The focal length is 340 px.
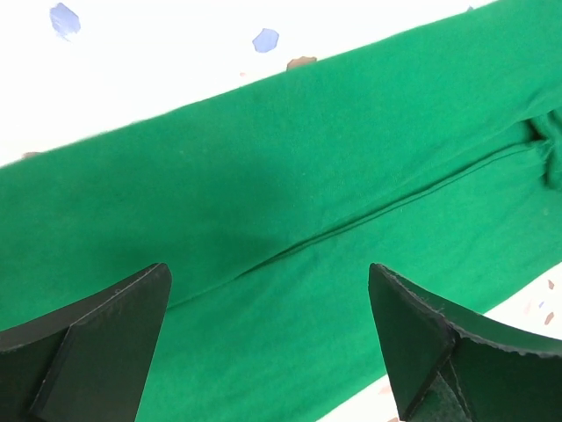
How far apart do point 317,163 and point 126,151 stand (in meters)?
0.098

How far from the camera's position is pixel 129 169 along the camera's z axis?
0.524 feet

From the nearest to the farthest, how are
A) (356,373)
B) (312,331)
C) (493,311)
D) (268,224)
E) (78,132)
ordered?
(78,132), (268,224), (312,331), (356,373), (493,311)

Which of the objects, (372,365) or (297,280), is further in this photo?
(372,365)

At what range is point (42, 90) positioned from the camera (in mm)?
143

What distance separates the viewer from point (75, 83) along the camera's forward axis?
0.147 m

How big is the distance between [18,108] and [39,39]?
0.030 m

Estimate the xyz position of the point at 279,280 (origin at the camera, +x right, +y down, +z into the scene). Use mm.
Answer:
(-4, 39, 201)

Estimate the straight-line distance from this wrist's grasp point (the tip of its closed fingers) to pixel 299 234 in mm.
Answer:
54

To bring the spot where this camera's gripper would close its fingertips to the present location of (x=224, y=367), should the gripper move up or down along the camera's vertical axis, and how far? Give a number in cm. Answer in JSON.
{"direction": "down", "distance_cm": 6.6}

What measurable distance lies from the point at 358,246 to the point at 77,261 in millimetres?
154

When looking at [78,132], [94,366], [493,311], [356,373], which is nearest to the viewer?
[94,366]

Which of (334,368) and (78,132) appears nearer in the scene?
(78,132)

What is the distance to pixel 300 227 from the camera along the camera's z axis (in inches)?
7.78

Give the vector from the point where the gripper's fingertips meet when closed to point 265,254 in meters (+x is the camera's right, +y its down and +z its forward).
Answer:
(-0.004, -0.001, 0.046)

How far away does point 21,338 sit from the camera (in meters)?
0.072

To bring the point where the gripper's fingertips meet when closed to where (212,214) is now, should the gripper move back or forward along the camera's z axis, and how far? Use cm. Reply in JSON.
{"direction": "forward", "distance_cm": 3.0}

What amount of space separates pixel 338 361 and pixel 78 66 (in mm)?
223

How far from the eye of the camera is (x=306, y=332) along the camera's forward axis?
0.710 feet

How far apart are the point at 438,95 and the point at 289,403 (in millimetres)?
220

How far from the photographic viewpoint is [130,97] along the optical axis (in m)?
0.155

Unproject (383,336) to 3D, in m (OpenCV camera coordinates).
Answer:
(0.036, 0.046, 0.128)

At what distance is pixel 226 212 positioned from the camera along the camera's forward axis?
18.1 centimetres

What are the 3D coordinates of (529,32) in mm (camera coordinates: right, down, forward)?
(163, -121, 227)

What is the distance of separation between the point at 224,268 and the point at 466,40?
0.204 metres

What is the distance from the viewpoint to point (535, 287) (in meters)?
0.303

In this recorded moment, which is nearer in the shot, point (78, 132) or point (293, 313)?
point (78, 132)
